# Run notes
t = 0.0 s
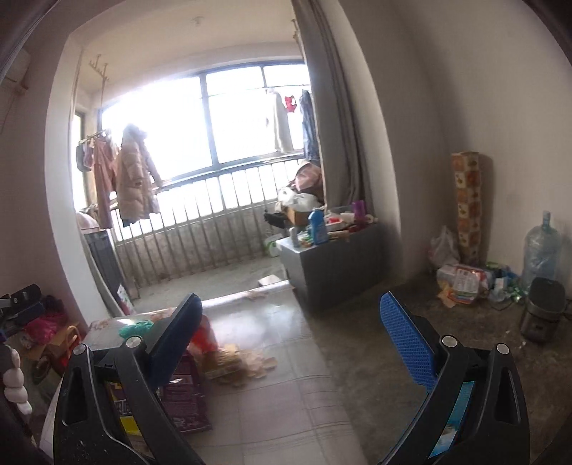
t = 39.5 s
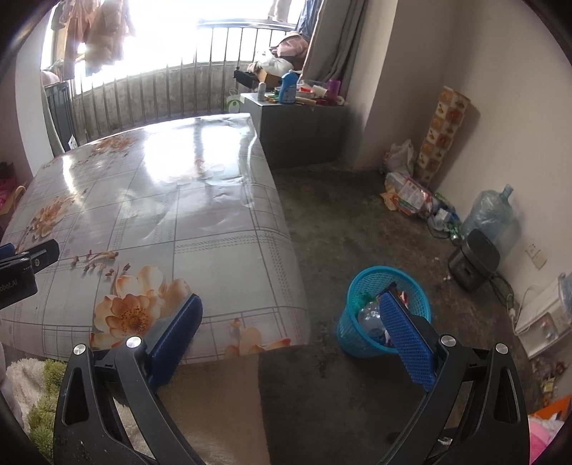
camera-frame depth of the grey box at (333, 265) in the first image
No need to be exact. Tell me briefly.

Roughly 1.2m.

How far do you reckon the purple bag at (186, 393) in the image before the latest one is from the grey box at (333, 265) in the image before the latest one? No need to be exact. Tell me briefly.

Roughly 1.0m in a straight line.

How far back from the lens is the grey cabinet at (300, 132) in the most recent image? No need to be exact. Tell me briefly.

Depth: 1.2m.

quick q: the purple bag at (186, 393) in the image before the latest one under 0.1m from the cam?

no

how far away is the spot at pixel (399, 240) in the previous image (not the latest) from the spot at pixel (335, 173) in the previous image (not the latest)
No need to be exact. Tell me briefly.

I get 0.6m.

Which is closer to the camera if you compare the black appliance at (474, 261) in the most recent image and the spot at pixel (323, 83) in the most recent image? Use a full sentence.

The black appliance at (474, 261) in the most recent image is closest.

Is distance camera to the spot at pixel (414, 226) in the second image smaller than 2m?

yes

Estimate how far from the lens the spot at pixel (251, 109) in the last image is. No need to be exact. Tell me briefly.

Looks like 1.1m.

